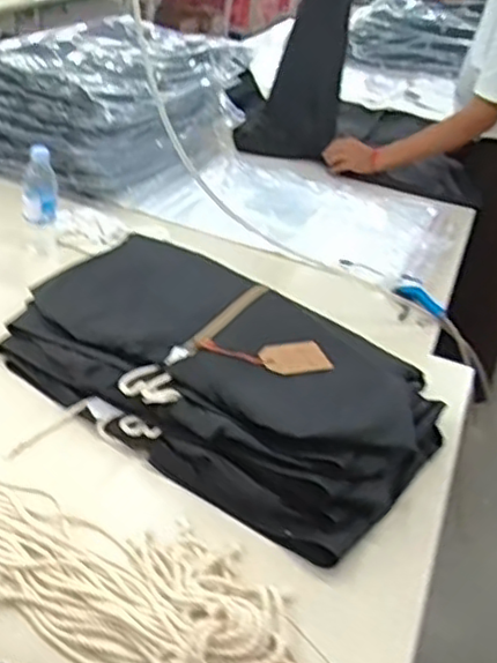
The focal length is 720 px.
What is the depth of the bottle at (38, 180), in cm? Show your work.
Opposite edges: (40, 144), (40, 225)
True size ≈ 15.1 cm
Size in pixels = 225 − 144 = 81 px
Distance from the camera = focal length × true size ÷ size in pixels = 720 × 15.1 ÷ 81 = 134.2 cm
